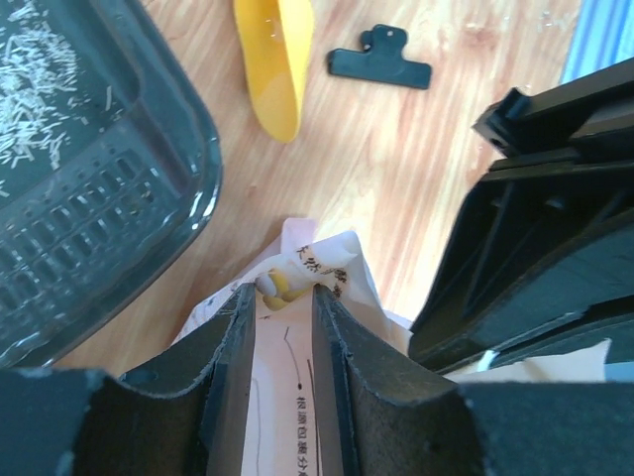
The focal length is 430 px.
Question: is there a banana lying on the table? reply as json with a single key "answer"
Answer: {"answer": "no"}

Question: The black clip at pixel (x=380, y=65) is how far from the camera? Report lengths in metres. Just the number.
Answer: 0.369

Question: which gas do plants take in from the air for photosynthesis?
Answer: carbon dioxide

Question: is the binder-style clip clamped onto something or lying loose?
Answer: lying loose on the table

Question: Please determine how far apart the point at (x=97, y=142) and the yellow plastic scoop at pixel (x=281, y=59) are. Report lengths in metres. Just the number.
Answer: 0.134

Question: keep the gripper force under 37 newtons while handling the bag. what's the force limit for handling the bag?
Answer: the gripper force has to stay under 37 newtons.

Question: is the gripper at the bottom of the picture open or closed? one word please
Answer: open

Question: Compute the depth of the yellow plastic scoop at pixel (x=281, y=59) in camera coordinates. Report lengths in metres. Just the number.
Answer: 0.285

